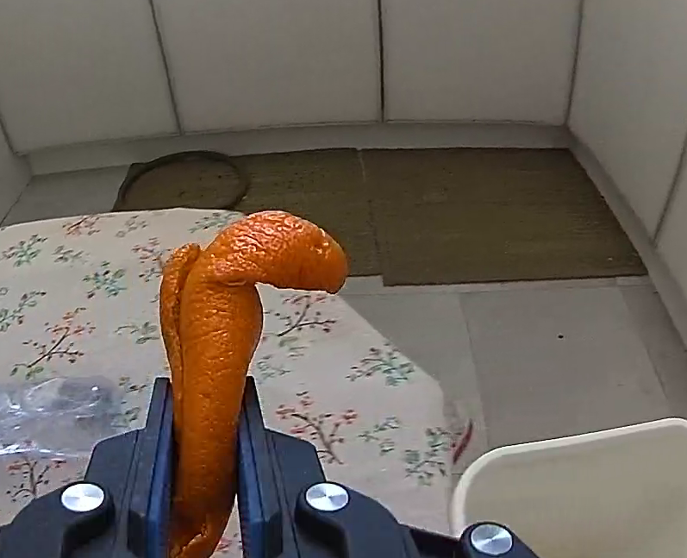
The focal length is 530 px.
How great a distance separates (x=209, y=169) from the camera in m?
1.042

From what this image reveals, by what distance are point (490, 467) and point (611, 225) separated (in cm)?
75.6

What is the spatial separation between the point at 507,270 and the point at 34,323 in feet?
2.261

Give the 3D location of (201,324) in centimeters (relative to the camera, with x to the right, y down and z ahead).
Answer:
(-2.8, 0.9, 10.4)

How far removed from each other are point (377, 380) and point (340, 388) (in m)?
0.028

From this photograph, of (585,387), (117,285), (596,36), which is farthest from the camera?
(596,36)

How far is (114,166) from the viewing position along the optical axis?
107.1 cm

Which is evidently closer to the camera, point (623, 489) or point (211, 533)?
point (211, 533)

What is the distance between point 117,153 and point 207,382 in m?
1.088

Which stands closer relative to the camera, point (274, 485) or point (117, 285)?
point (274, 485)

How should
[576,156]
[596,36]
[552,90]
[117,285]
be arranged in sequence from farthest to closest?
[576,156], [552,90], [596,36], [117,285]

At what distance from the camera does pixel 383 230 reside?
0.909m

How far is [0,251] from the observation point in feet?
1.482

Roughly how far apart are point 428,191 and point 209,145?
0.452 m

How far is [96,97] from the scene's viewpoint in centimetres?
92.5

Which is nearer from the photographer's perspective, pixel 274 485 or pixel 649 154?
pixel 274 485

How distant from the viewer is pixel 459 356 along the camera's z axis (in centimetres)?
72.2

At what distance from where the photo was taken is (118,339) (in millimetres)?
390

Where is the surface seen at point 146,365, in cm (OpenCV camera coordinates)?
(-14.5, 6.6, 37.5)

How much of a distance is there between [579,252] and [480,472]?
0.659 meters

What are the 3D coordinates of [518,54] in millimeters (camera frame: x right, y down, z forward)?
(357, -413, 922)

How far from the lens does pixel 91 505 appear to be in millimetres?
69

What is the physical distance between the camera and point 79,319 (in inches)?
15.77
